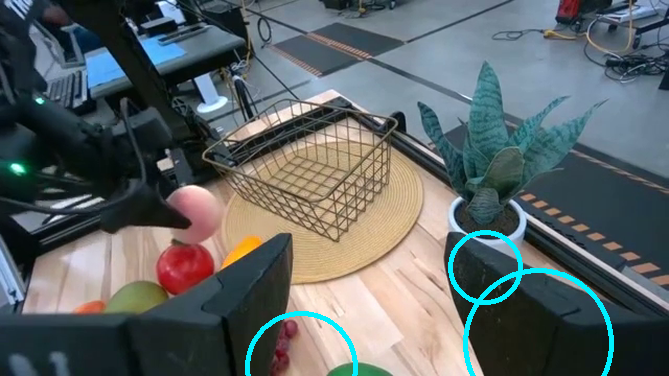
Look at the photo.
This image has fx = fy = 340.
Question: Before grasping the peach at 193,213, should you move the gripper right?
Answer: no

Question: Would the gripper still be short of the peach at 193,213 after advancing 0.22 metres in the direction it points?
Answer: yes

